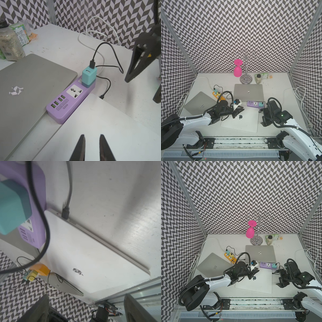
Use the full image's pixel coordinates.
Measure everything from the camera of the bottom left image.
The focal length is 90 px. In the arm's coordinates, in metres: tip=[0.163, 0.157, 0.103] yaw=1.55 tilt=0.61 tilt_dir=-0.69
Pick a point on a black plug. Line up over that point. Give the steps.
Black plug: at (65, 213)
Going straight down, the gripper lands at: (101, 234)
Offset right in the picture ~ -0.058 m
Offset up in the picture ~ 0.023 m
Picture right, in the arm's axes = (cos(yaw), sin(yaw)) = (cos(1.55), sin(1.55)) = (0.021, 1.000)
Picture up, in the arm's axes = (-sin(yaw), cos(yaw)) = (-1.000, 0.021)
Move = offset right * picture right + offset up * picture up = -0.058 * (0.021, 1.000) + 0.023 * (-1.000, 0.021) = (-0.024, -0.058) m
Target = tip + move = (0.163, 0.157) + (-0.024, -0.058) = (0.139, 0.099) m
Length of the move = sqrt((-0.024)**2 + (-0.058)**2) = 0.063 m
Lined up already (within 0.02 m)? 0.063 >= 0.02, so no
